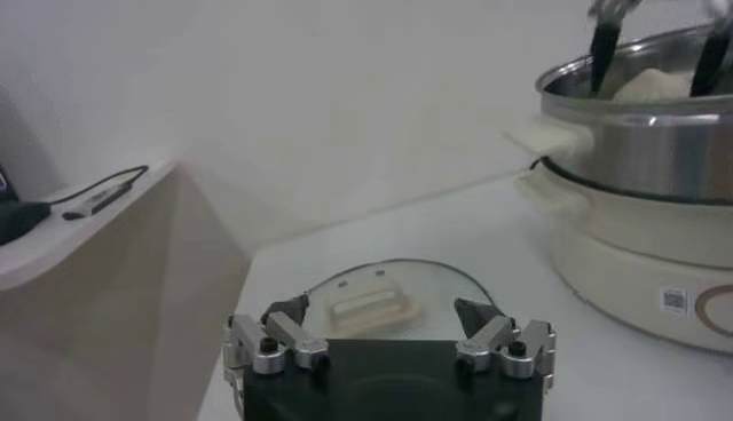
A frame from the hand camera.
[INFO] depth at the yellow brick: Yellow brick not found
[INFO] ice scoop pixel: Not in frame
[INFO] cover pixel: (372, 300)
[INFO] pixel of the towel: Not in frame
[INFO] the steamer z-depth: 10.5 in
